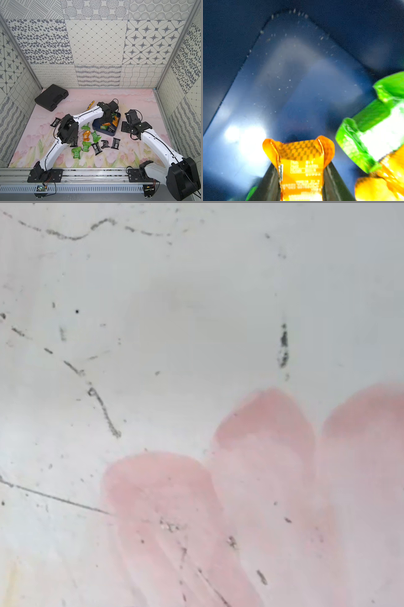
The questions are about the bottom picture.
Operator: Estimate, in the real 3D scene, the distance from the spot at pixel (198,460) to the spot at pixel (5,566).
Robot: 7.2 cm.
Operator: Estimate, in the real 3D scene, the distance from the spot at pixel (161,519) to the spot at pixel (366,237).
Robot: 10.5 cm.
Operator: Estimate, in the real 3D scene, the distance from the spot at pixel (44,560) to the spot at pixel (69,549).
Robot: 0.9 cm.
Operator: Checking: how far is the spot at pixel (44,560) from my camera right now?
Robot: 19.3 cm.
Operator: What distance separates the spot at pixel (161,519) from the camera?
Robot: 20.0 cm.
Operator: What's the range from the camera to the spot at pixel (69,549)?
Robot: 19.5 cm.
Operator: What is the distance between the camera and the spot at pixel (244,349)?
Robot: 20.2 cm.
